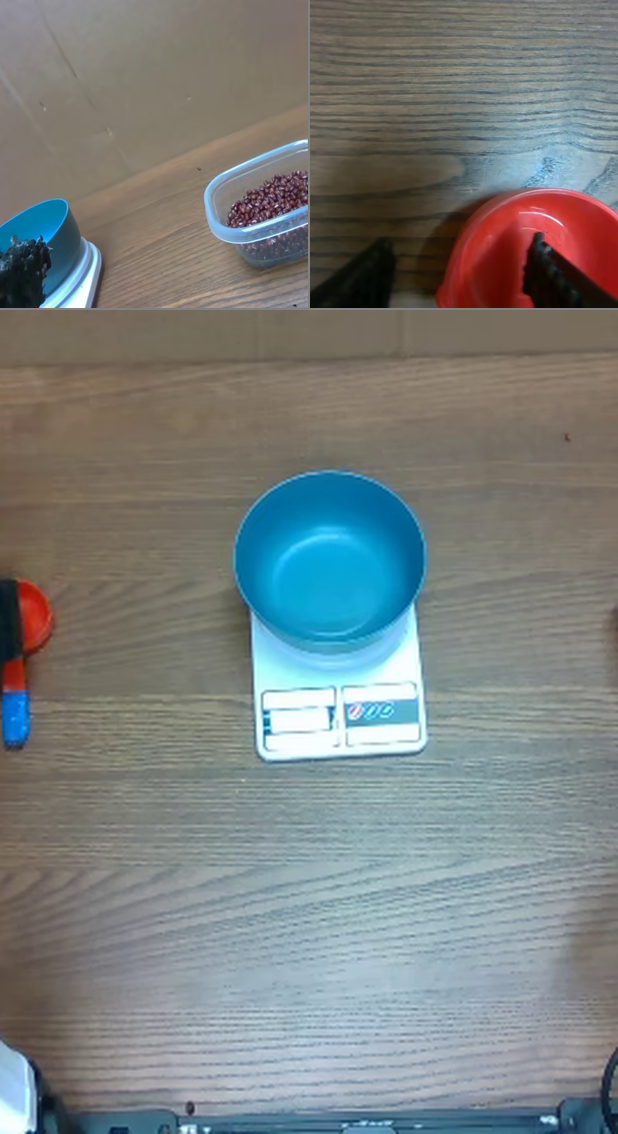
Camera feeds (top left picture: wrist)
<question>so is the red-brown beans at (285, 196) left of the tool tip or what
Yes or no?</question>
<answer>no</answer>
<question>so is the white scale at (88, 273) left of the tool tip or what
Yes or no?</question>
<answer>yes</answer>
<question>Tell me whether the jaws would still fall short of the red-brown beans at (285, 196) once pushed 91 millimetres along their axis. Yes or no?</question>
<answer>yes</answer>
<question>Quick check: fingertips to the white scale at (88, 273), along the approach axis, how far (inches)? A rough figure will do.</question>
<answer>8</answer>
